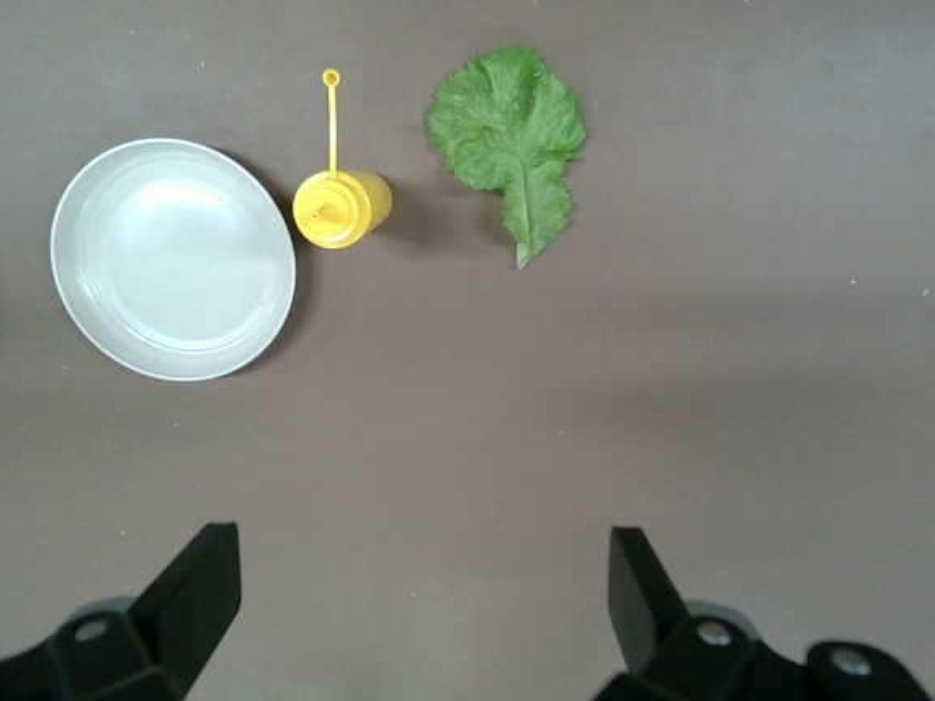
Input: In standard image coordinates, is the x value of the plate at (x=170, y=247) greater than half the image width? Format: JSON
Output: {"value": "no"}
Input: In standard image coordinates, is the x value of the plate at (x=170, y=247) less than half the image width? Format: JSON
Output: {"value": "yes"}
